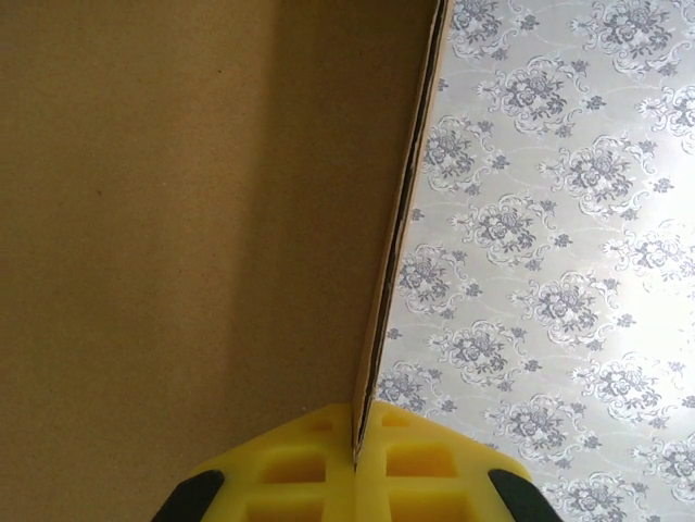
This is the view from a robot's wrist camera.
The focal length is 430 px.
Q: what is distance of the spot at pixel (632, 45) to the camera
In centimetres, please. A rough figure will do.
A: It's roughly 34 centimeters from the lens.
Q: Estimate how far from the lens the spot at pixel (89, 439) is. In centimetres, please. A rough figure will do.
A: About 13 centimeters from the camera.
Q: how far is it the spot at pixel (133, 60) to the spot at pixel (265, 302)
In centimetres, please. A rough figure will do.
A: 8 centimeters or so.
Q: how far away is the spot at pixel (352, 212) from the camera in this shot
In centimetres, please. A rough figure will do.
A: Roughly 11 centimeters.
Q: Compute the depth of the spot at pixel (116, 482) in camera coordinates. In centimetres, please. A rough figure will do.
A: Around 14 centimeters.
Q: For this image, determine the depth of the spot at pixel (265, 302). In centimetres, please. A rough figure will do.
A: Depth: 12 centimeters.
